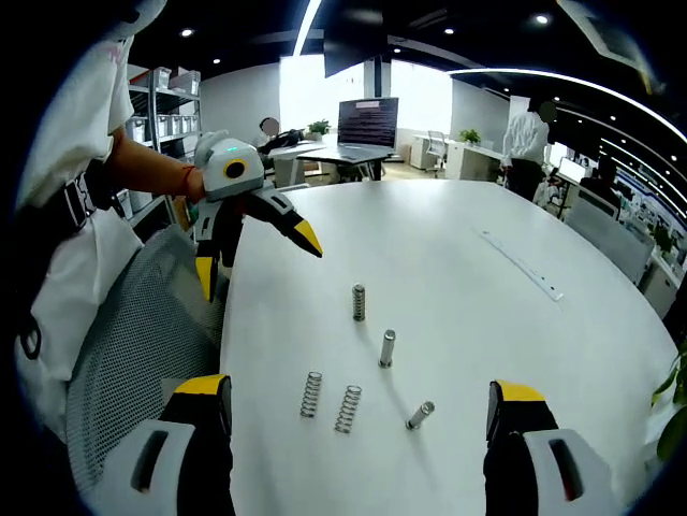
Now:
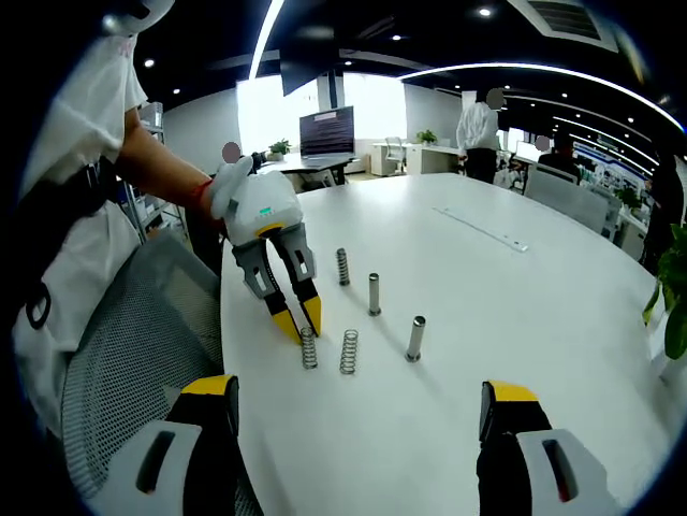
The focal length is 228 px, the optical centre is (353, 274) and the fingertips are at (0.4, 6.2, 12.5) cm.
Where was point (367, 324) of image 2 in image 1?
[374, 376]
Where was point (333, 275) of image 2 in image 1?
[348, 308]
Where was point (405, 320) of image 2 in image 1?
[414, 383]
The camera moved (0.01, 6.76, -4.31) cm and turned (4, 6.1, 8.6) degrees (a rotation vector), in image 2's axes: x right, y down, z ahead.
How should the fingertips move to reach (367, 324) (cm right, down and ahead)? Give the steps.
Same point in image 1: (374, 376)
Lens distortion: too large to triangulate
Depth ≈ 27.8 cm
Right of the camera = (x − centre x) × depth / focal length = (367 − 353) × 27.8 / 228 = 1.7 cm
Down from the camera = (y − centre y) × depth / focal length = (324 − 274) × 27.8 / 228 = 6.1 cm
Offset = (right, down, depth) − fingertips = (1.7, 6.1, 27.8) − (0.4, 6.2, 12.5) = (1.3, -0.1, 15.3) cm
If I closed now, would that point be between the fingertips? no
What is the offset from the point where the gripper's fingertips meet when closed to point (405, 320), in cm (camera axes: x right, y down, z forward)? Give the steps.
Same point in image 1: (414, 383)
Lens distortion: too large to triangulate
Depth ≈ 27.8 cm
Right of the camera ≈ 6.5 cm
Down from the camera ≈ 5.9 cm
Offset = (right, down, depth) − fingertips = (6.5, 5.9, 27.8) − (0.4, 6.2, 12.5) = (6.1, -0.3, 15.3) cm
If I closed now, would that point be between the fingertips? no
